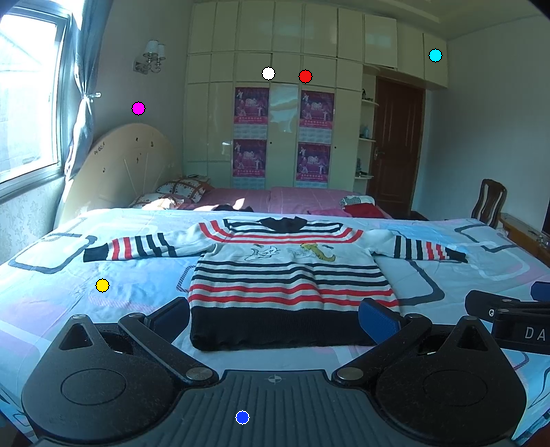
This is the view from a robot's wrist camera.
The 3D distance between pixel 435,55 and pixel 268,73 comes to 7.6 feet.
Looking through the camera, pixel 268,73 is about 8.1 feet away.
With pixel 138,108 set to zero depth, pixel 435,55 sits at 2.1 feet.
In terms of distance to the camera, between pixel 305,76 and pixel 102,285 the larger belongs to pixel 305,76.
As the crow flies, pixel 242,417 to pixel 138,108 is 7.3 feet.
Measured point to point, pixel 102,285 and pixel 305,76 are 9.5 feet apart.
